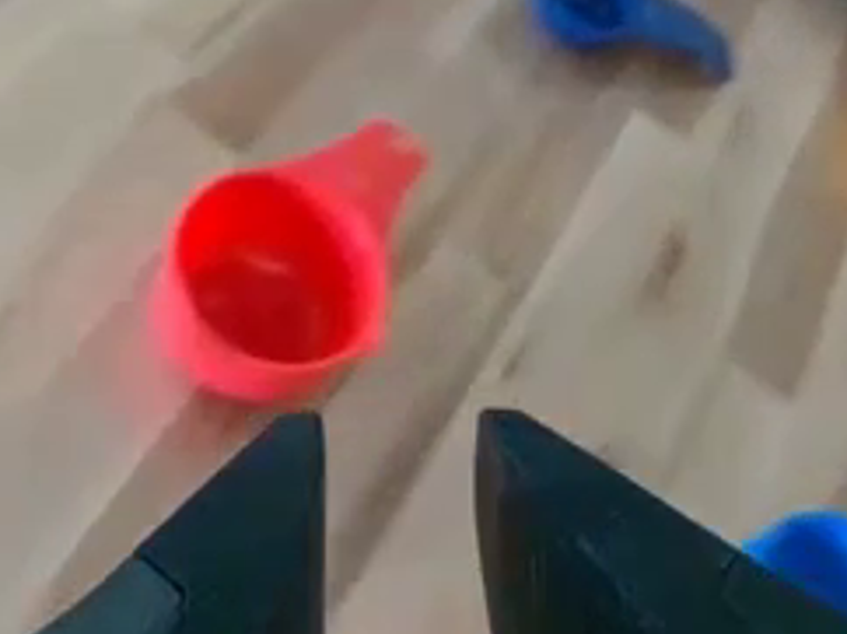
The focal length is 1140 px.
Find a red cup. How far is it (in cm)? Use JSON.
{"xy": [274, 278], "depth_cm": 44.5}
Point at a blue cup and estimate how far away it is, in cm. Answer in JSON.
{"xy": [817, 551], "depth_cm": 43.5}
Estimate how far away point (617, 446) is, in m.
0.474
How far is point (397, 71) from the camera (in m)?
0.530
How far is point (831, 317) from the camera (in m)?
0.553
